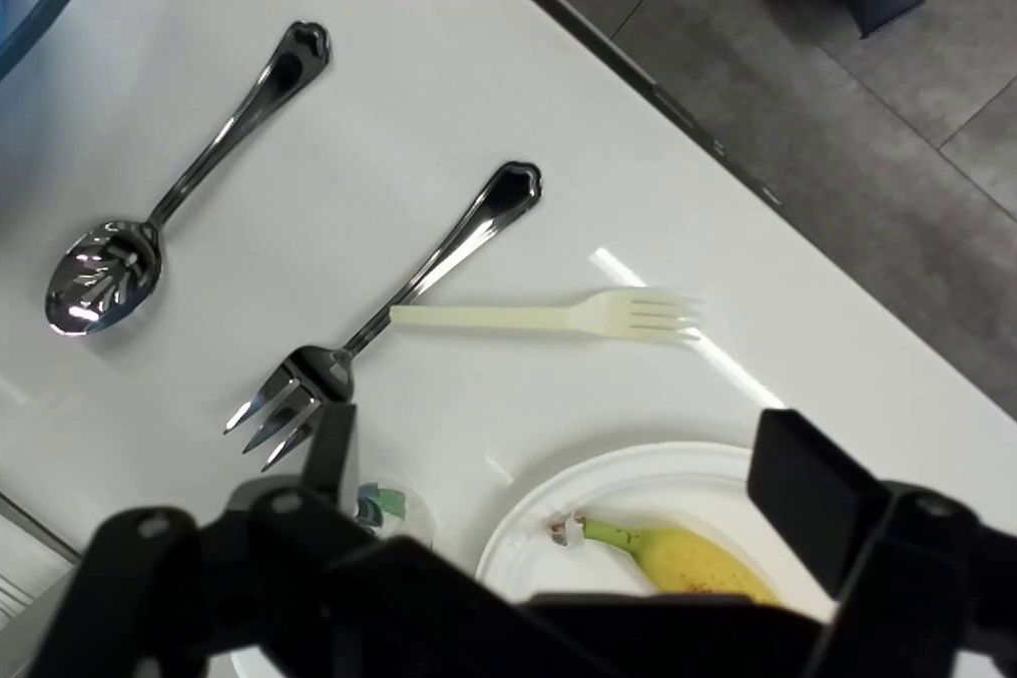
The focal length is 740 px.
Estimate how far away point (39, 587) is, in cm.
45.7
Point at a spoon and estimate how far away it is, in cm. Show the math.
Pixel: (114, 264)
Edge pixels: (52, 329), (331, 49)
Size in the image = √((331 − 52)² + (329 − 49)²) = 395 px
True size ≈ 21.2 cm
Depth = focal length × true size ÷ size in the image = 740 × 21.2 ÷ 395 = 39.7 cm
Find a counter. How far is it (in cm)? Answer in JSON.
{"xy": [300, 220], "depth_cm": 38.2}
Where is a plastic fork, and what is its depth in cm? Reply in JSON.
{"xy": [545, 317], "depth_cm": 37.0}
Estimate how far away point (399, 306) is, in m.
0.38
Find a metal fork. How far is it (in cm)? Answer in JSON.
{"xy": [443, 261], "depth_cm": 36.9}
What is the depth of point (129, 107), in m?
0.38
